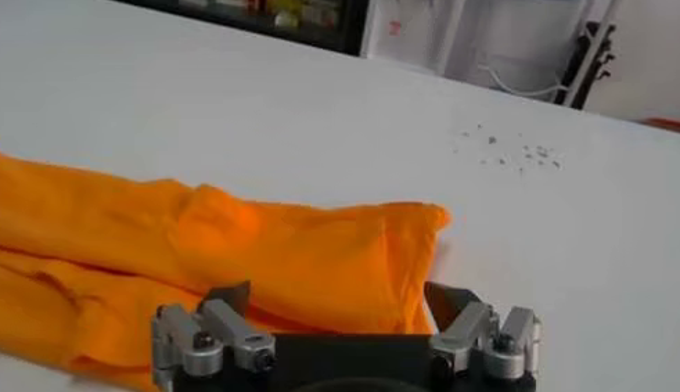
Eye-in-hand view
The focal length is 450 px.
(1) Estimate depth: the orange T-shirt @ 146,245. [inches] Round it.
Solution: ~12 inches
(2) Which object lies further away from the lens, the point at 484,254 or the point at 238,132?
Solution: The point at 238,132
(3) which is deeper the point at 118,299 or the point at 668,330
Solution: The point at 668,330
